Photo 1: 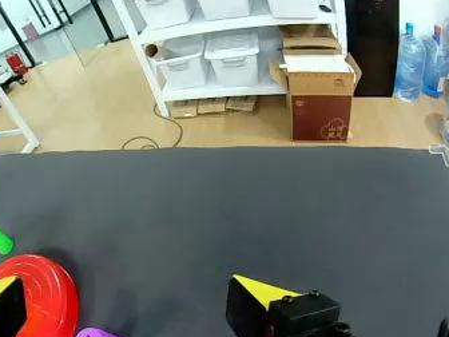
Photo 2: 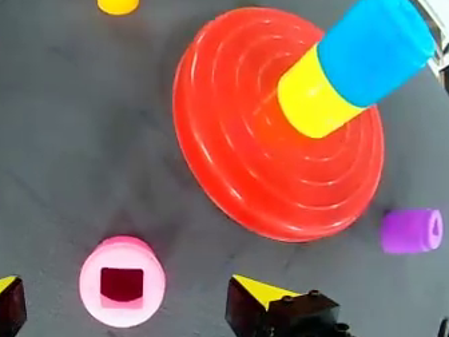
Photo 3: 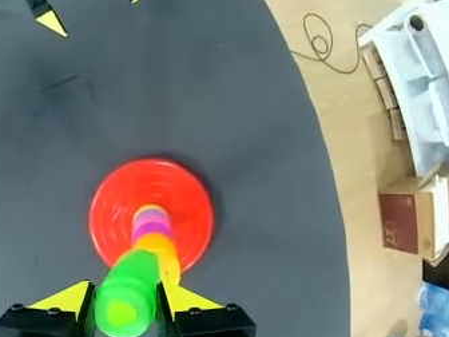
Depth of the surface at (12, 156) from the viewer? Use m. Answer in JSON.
{"result_m": 0.34}
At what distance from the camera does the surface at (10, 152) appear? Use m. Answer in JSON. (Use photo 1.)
{"result_m": 1.95}
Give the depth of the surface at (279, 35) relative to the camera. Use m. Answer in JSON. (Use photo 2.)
{"result_m": 0.19}
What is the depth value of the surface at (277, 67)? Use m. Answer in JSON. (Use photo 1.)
{"result_m": 1.38}
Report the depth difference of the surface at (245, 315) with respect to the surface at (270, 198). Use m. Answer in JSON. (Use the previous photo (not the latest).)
{"result_m": -0.06}
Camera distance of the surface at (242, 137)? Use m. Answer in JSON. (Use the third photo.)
{"result_m": 0.43}
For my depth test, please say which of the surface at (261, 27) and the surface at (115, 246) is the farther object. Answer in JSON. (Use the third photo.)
{"result": "surface at (261, 27)"}
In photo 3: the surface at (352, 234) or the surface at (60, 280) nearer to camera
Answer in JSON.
{"result": "surface at (60, 280)"}
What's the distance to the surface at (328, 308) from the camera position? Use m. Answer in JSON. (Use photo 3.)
{"result_m": 0.45}
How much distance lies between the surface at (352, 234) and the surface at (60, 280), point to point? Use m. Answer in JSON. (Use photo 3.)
{"result_m": 1.36}
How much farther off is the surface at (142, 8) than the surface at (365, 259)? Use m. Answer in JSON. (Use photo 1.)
{"result_m": 1.03}
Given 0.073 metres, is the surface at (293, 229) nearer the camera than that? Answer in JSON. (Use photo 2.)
{"result": false}
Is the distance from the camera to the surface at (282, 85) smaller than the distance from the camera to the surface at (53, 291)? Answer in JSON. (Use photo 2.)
{"result": false}
